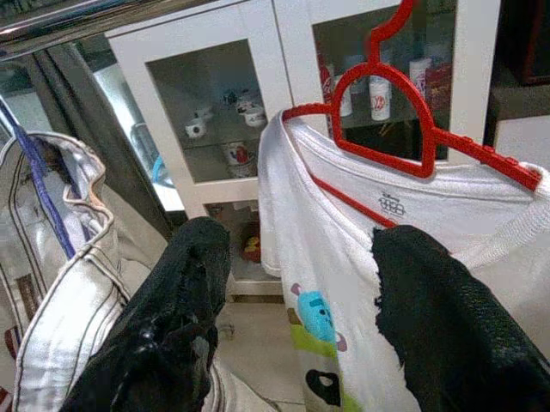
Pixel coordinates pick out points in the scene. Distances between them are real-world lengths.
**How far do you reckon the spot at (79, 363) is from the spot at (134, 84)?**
73.7cm

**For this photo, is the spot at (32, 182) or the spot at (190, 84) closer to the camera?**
the spot at (32, 182)

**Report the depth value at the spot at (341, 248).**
31.0cm

